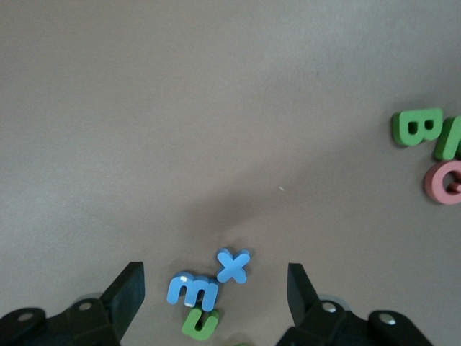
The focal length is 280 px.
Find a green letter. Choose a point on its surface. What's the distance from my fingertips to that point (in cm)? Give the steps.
Where the fingertips would meet: pixel (215, 281), depth ≈ 16.4 cm
Green letter: pixel (413, 126), depth ≈ 20.0 cm
Ahead = object depth − fingertip depth = 20.0 − 16.4 = 3.6 cm
Right of the fingertips ≈ 14.1 cm
Down from the fingertips ≈ -9.8 cm
Straight-line distance = √(ahead² + right² + down²) = √(3.6² + 14.1² + (-9.8)²) = 17.5 cm
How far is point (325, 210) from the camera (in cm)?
21.2
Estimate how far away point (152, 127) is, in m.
0.201
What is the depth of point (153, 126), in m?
0.200
